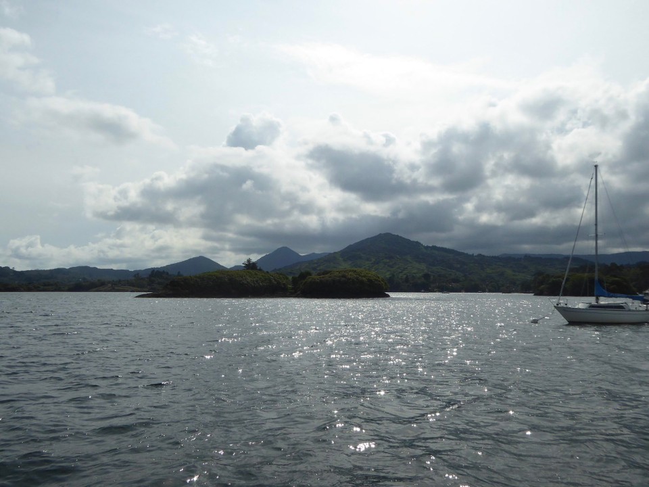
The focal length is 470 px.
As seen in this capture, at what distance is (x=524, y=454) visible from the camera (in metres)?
14.7

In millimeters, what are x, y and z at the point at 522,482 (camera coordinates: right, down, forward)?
(5314, 6400, 12570)

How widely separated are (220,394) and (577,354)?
28.7m

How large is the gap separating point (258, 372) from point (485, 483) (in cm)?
1731

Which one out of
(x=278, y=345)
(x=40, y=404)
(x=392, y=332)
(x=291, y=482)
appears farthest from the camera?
(x=392, y=332)

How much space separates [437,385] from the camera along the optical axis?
80.3ft

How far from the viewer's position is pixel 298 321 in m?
70.1

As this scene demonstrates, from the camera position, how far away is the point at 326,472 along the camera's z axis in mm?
13133

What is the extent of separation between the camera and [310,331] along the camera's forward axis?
54688 millimetres

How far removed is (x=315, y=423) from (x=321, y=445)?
2410 millimetres

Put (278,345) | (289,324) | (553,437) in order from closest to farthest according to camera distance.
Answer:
(553,437) < (278,345) < (289,324)

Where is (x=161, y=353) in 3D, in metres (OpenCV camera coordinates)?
(-12.35, 8.34, 35.66)

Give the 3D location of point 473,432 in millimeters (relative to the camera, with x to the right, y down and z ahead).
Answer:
(5319, 6743, 16750)

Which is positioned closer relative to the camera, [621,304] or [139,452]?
[139,452]

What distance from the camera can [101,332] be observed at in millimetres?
52000

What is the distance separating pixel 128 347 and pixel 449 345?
27881mm

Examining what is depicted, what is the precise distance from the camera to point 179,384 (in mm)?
24328

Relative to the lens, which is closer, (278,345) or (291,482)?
(291,482)

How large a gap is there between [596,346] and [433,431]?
1294 inches

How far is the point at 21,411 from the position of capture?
62.1 feet

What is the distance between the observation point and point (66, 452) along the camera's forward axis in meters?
14.4

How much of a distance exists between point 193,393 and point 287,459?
975 centimetres

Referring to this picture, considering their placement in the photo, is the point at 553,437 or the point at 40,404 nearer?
the point at 553,437
